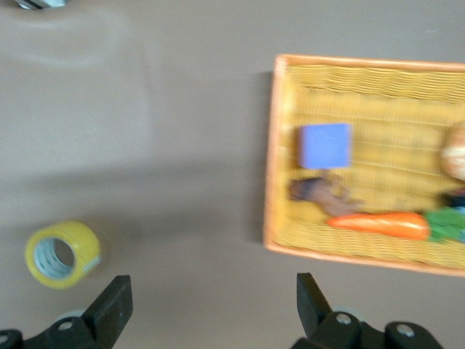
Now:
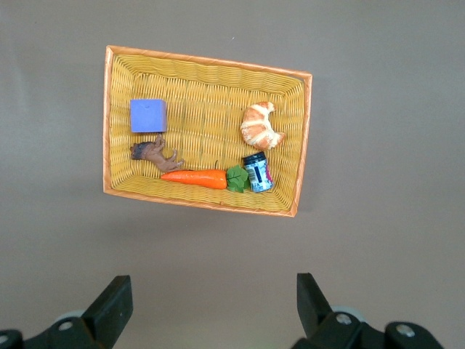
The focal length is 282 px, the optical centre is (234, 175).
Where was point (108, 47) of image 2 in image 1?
[280, 57]
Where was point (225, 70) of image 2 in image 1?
[440, 77]
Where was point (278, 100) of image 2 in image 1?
out of view
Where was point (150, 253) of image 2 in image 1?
hidden
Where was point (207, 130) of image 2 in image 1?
[389, 159]
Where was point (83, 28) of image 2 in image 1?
[227, 36]
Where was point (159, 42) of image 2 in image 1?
[325, 46]
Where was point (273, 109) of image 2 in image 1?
out of view
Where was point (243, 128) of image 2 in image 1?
[454, 156]
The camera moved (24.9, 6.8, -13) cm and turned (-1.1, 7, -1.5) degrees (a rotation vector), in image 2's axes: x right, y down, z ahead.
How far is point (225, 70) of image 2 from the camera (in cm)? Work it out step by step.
Match in image 1: (440, 77)
Lens distortion: small
With the camera's turn undone = (440, 77) rotated by (1.1, -7, 1.5) degrees = (395, 83)
Disparity in x = 395 - 225 = 170 px
Pixels from centre = 395 - 234 = 161 px
Depth = (focal length * move right - pixels from centre * move ahead) / disparity = (282 * 24.9 - 161 * (-13)) / 170 = (7021.8 - (-2093)) / 170 = 9114.8 / 170 = 53.6 cm
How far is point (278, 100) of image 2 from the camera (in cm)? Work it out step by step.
Match in image 1: out of view, so can't triangulate
Depth ≈ 59.4 cm
